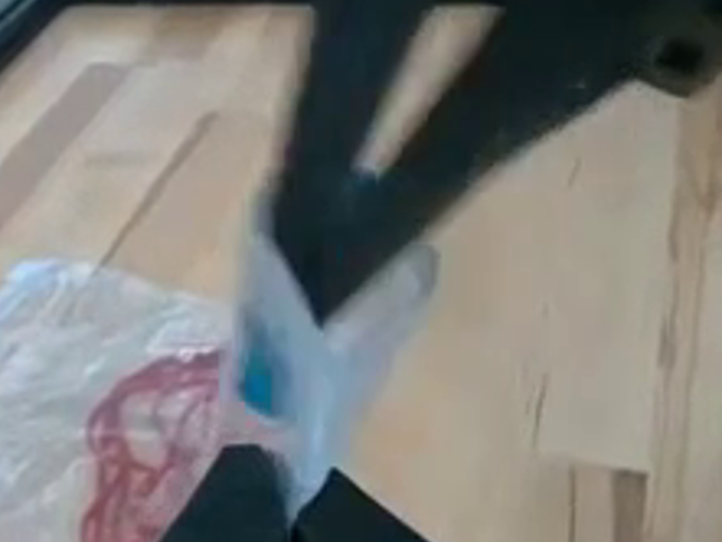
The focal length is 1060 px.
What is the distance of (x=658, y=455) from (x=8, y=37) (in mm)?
441

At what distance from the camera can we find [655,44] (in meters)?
0.143

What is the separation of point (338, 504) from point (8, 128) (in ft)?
1.616

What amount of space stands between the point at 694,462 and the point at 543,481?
45 millimetres

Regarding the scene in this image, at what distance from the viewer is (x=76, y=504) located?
0.329 meters

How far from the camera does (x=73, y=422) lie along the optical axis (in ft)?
1.181

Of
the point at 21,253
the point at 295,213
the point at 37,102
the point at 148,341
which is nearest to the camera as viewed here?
the point at 295,213

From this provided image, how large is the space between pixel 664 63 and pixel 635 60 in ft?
0.045

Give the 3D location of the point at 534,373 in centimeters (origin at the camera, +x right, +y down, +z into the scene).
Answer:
(5.6, 3.5, 37.2)

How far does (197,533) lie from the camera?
3.21 inches

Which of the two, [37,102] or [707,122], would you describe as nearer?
[707,122]

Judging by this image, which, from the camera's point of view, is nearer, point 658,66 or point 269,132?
point 658,66

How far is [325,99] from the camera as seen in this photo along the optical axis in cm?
14.2

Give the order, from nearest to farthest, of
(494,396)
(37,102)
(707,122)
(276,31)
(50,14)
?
(494,396) → (707,122) → (37,102) → (276,31) → (50,14)

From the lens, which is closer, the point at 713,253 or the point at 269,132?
the point at 713,253

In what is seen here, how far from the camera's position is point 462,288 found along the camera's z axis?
1.344 feet

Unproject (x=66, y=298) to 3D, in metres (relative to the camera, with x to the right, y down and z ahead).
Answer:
(-0.119, 0.011, 0.417)

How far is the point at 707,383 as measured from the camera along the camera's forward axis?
36.4 cm

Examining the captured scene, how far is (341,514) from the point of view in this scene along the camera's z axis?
0.289ft

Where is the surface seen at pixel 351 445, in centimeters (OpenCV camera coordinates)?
(-0.4, 5.7, 34.9)

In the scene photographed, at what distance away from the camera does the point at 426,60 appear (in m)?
0.556

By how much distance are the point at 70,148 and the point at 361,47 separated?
15.91 inches

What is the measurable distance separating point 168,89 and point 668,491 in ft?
1.104
